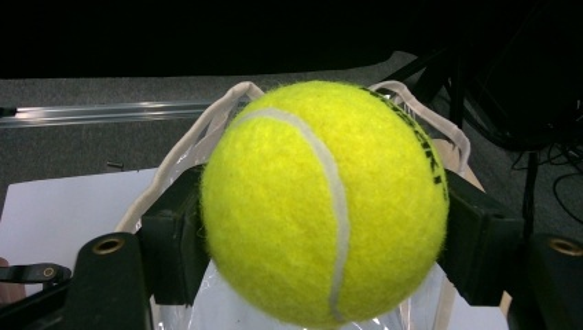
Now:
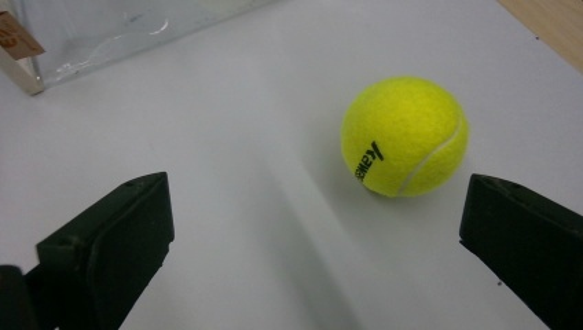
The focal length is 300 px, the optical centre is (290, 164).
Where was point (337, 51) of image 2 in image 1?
out of view
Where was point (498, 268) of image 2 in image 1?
on the gripper
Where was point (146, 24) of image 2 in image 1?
out of view
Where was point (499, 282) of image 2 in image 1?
out of view
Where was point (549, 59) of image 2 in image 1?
out of view
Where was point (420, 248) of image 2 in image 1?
out of view
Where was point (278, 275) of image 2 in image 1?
out of view
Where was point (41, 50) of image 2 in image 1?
out of view
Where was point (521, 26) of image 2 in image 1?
out of view
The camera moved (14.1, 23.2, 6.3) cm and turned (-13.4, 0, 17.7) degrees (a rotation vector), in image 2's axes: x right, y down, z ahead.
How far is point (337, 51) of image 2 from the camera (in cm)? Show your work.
In image 1: out of view, so can't triangulate
Estimated depth ≈ 22.9 cm
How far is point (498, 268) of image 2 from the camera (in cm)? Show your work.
In image 1: it moves with the camera, so can't triangulate
Estimated depth ≈ 7.9 cm
